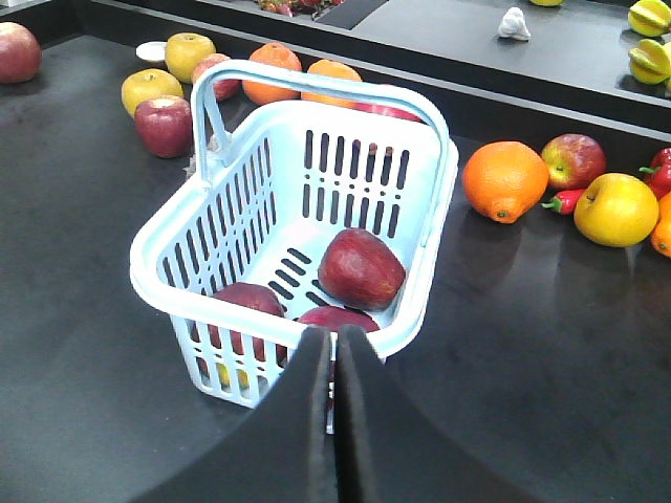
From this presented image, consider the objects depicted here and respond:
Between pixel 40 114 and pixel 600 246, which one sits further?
pixel 40 114

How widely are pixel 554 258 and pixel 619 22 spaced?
0.905 meters

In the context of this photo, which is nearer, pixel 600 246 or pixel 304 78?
pixel 304 78

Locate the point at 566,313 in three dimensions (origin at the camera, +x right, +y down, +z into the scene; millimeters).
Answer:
(233, 70, 527)

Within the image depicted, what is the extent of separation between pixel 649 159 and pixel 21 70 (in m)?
0.921

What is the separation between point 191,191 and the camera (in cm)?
39.8

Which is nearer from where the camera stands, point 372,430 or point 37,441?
point 372,430

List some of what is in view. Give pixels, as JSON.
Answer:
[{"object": "apples", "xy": [249, 304]}, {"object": "basket", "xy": [448, 189]}]

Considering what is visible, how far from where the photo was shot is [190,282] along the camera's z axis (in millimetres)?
410

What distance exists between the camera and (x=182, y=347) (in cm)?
38.7

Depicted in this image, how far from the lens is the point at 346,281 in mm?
474

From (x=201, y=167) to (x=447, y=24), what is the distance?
2.983 feet

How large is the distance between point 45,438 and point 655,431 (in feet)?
1.608

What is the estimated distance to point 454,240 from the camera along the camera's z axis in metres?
0.603

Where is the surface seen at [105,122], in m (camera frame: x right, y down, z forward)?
(-0.337, -0.180, 0.755)

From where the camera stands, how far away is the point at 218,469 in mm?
63

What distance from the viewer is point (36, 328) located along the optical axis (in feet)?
1.556

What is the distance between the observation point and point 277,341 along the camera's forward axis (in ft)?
1.018
